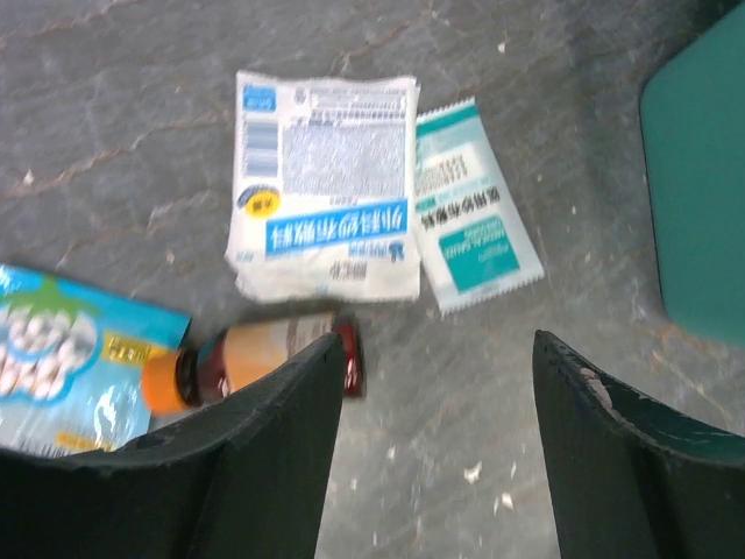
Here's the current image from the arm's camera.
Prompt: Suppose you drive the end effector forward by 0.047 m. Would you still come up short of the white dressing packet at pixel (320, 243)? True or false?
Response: True.

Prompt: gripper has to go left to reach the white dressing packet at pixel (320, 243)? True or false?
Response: True.

